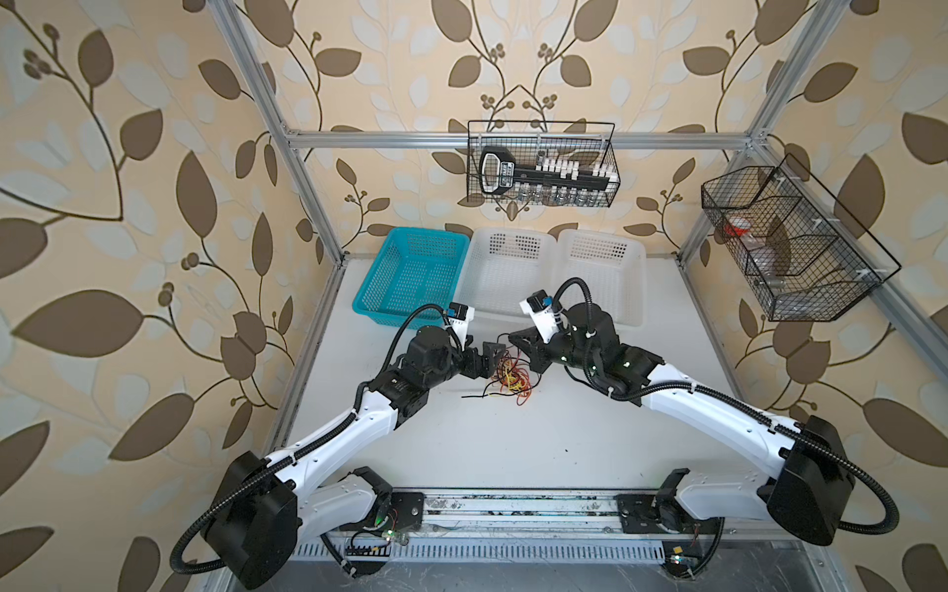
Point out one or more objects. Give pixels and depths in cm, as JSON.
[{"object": "back black wire basket", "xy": [510, 162], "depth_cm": 83.1}, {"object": "aluminium frame", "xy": [301, 167], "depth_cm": 99.8}, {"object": "black tool with vials", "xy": [555, 180], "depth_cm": 83.8}]
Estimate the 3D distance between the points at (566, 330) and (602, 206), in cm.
45.0
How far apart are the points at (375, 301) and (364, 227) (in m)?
0.277
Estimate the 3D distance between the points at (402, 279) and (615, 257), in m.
0.688
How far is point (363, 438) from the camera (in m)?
0.519
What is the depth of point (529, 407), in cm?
80.1
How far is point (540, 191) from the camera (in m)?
0.897
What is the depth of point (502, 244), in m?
1.190
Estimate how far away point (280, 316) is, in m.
0.953
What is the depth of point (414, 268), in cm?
119.3
